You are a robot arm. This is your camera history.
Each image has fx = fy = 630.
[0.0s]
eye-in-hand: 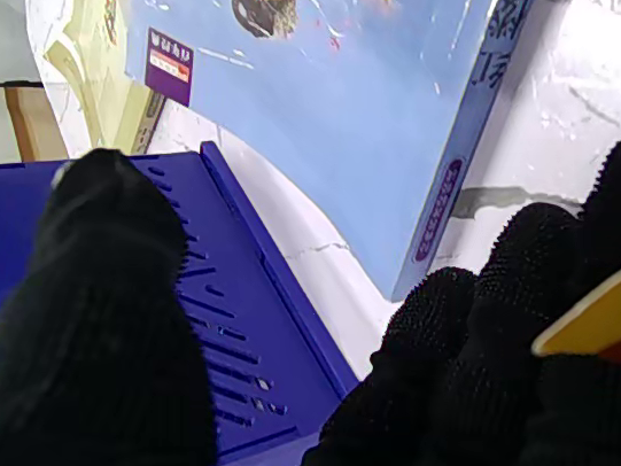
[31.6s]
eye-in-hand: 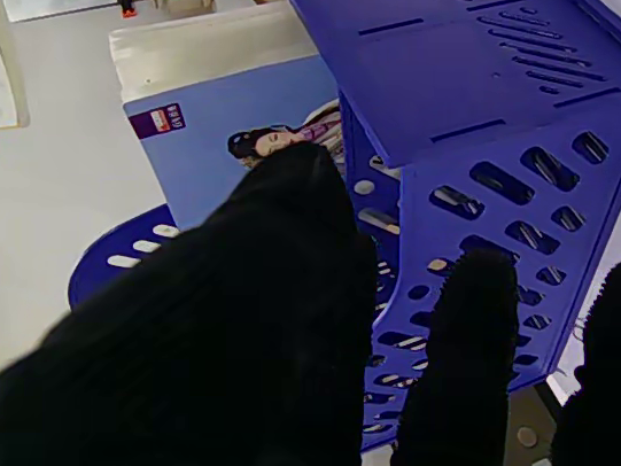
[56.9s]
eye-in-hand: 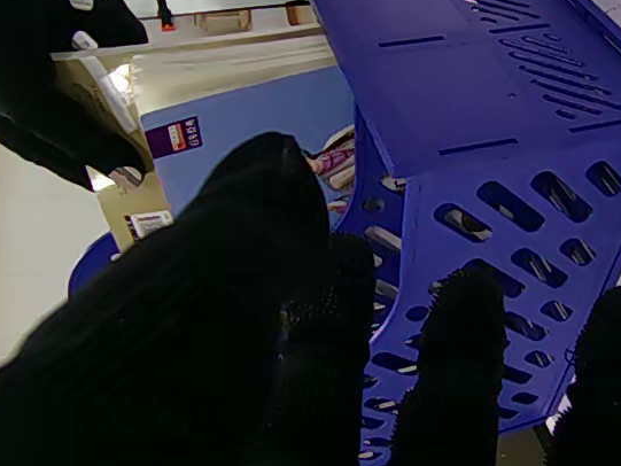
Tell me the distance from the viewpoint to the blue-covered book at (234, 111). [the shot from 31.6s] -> About 314 mm from the camera.
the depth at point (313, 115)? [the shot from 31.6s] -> Depth: 332 mm.
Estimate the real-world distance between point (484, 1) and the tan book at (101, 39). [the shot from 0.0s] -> The distance is about 369 mm.
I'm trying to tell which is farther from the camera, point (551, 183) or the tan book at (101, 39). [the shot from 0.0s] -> The tan book at (101, 39) is deeper.
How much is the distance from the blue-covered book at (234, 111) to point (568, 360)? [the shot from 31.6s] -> Roughly 267 mm.
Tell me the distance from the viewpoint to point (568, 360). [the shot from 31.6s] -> Approximately 398 mm.
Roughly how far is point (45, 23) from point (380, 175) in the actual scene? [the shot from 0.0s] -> The distance is about 674 mm.
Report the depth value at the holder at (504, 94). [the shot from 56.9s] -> That's 247 mm.
